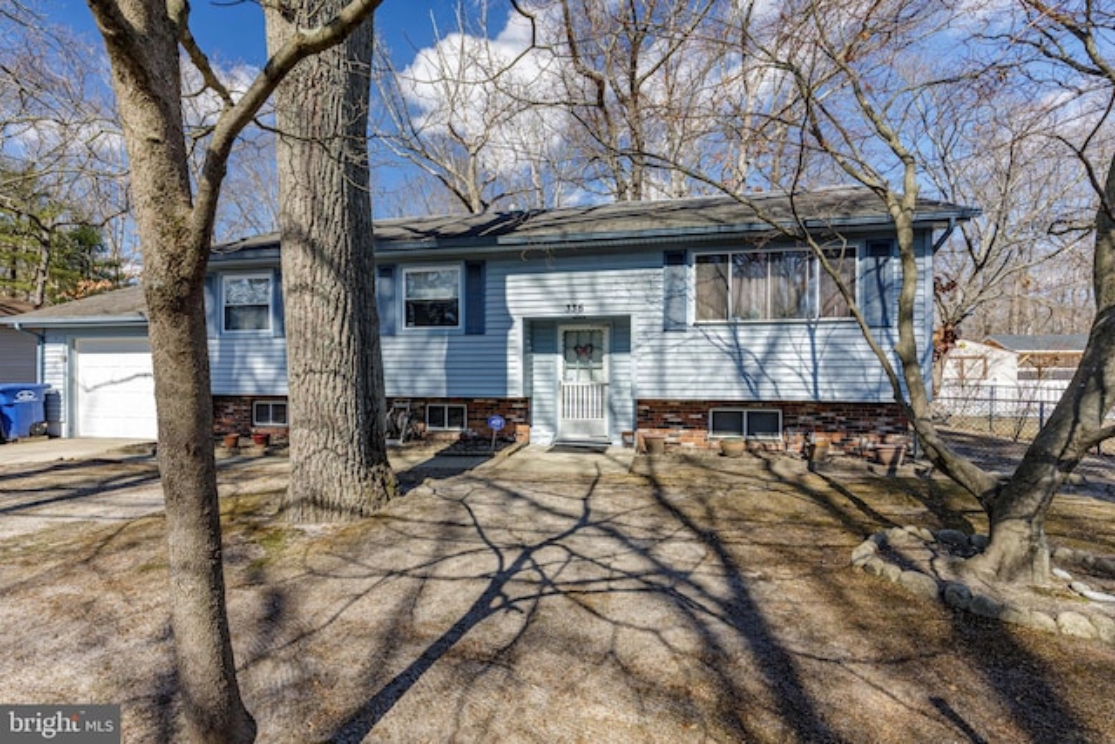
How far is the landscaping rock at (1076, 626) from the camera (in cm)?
306.9
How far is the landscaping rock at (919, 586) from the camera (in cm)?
365.0
